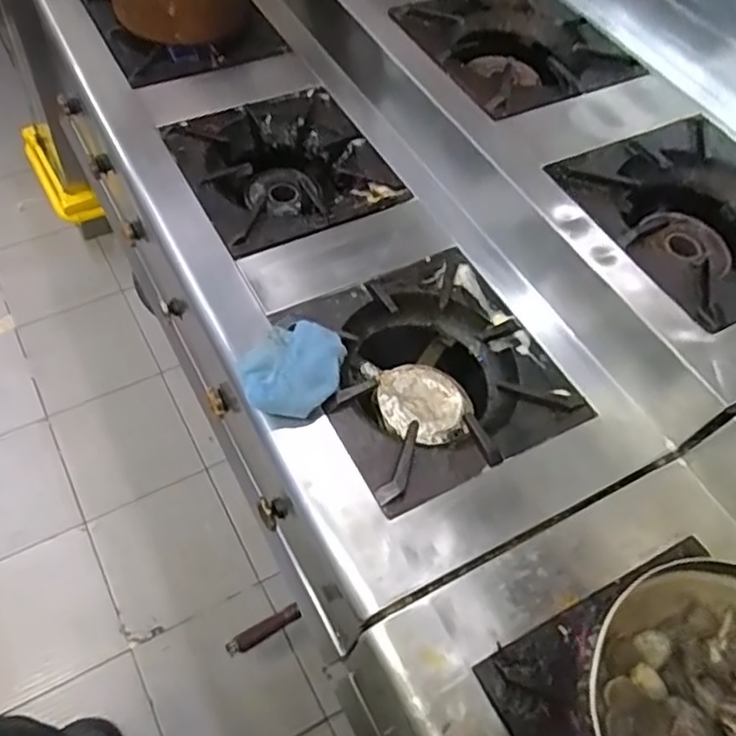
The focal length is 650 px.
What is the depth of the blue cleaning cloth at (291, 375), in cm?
76.9
